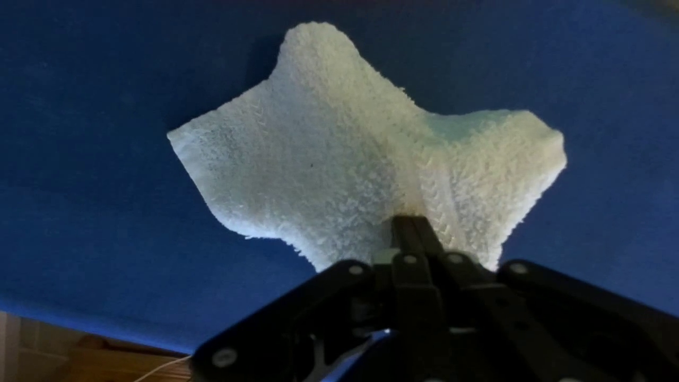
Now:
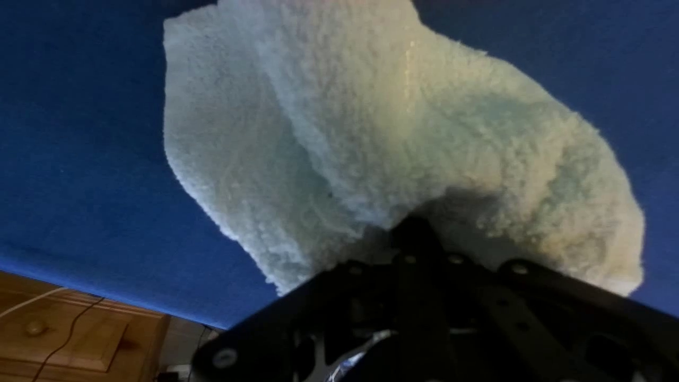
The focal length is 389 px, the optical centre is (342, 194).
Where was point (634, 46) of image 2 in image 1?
[588, 82]
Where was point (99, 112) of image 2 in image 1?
[172, 213]
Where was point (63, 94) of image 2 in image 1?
[148, 206]
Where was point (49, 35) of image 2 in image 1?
[137, 169]
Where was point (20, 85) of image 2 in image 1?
[122, 204]
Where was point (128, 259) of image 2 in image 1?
[203, 320]
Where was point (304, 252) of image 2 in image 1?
hidden
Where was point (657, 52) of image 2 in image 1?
[613, 82]
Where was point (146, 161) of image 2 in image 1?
[207, 243]
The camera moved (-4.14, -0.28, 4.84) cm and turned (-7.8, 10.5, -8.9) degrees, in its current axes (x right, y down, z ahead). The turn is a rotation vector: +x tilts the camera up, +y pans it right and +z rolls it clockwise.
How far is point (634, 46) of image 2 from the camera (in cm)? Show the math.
Same point in image 1: (588, 82)
Lens distortion: small
Without the rotation = (588, 82) rotated by (7.8, -10.5, 8.9) degrees = (522, 69)
Shift in x = 522 - 634 = -112 px
Pixels from centre = 522 - 342 = 180 px
Depth = (focal length · move right - pixels from centre · move ahead) / shift = (389 · (-4.14) - 180 · 4.84) / (-112) = (-1610.46 - 871.2) / (-112) = -2481.66 / (-112) = 22.2 cm
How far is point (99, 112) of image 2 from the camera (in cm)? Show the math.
Same point in image 1: (172, 213)
Lens distortion: small
Without the rotation = (172, 213) rotated by (7.8, -10.5, 8.9) degrees = (80, 124)
Shift in x = 80 - 99 = -19 px
Pixels from centre = 80 - 342 = -262 px
Depth = (focal length · move right - pixels from centre · move ahead) / shift = (389 · (-4.14) - (-262) · 4.84) / (-19) = (-1610.46 - (-1268.08)) / (-19) = -342.38 / (-19) = 18.0 cm
